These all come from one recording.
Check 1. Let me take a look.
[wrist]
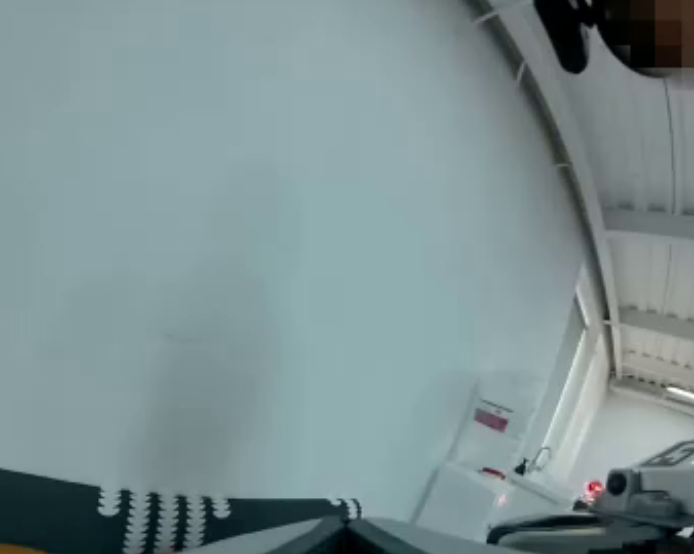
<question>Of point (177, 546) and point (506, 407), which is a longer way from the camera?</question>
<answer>point (506, 407)</answer>
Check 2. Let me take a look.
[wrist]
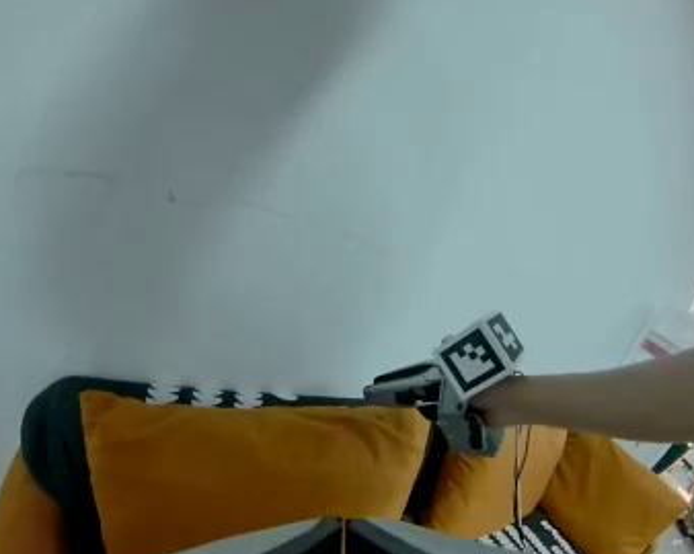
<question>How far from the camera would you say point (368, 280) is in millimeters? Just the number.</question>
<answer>512</answer>
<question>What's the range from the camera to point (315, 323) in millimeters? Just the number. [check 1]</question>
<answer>807</answer>
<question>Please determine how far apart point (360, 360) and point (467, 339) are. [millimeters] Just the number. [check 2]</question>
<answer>288</answer>
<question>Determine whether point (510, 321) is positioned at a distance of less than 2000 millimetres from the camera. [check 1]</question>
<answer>Yep.</answer>
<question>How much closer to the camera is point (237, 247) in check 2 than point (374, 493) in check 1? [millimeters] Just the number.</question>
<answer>531</answer>
